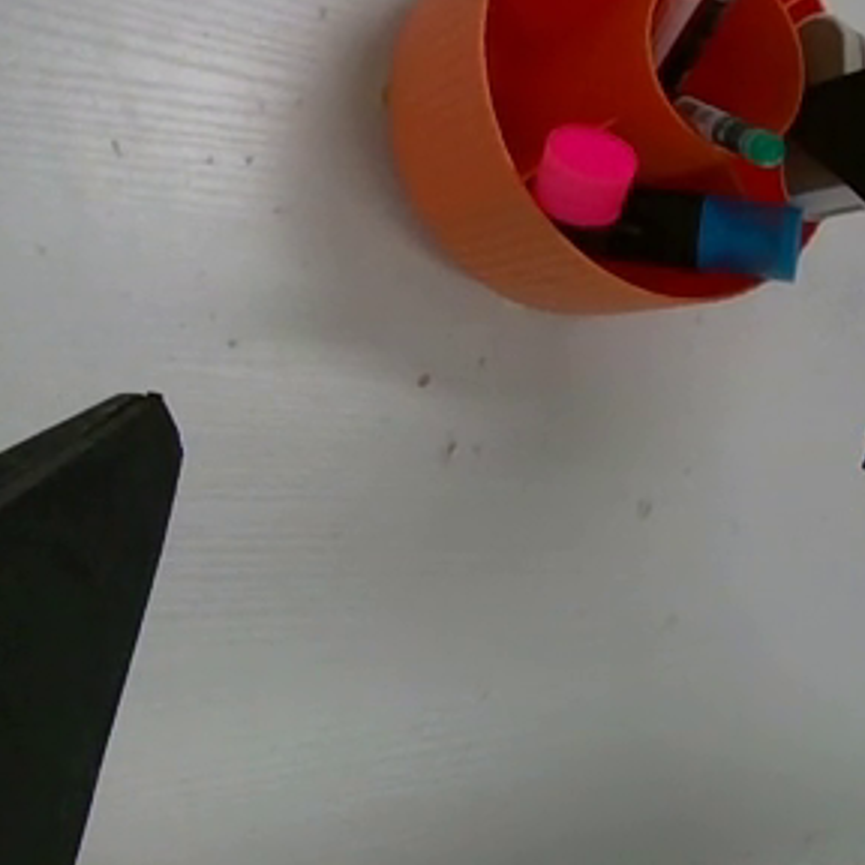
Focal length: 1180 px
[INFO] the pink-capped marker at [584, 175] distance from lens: 31 centimetres
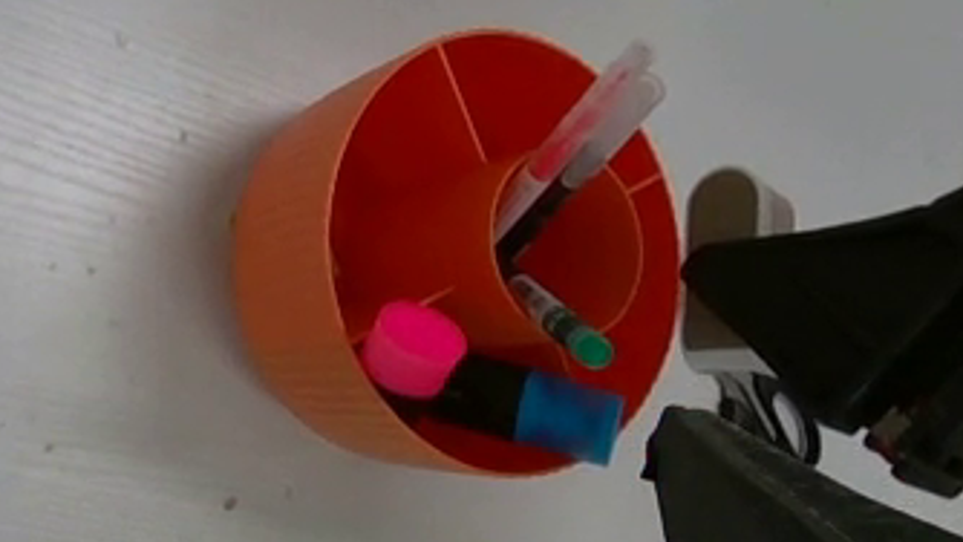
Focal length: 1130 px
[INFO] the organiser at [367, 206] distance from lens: 39 centimetres
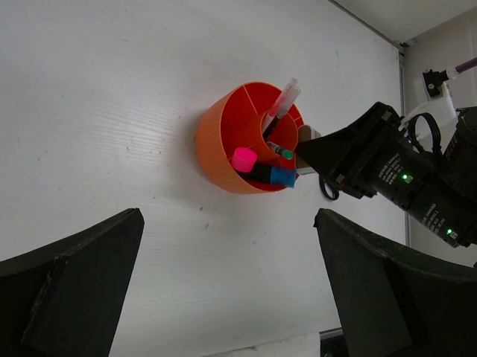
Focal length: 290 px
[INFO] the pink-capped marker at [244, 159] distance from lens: 32 centimetres
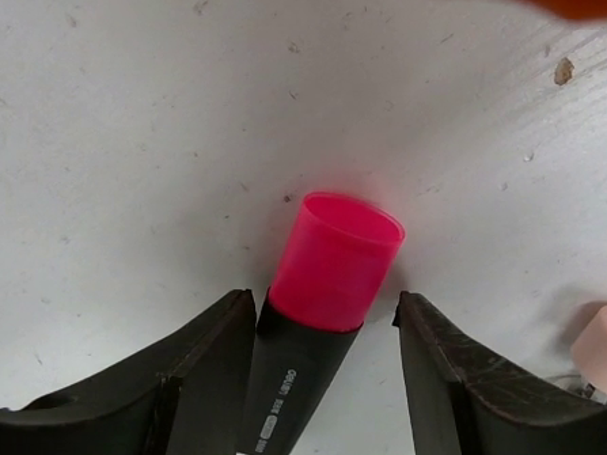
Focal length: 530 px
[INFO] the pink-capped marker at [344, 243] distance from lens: 12 centimetres
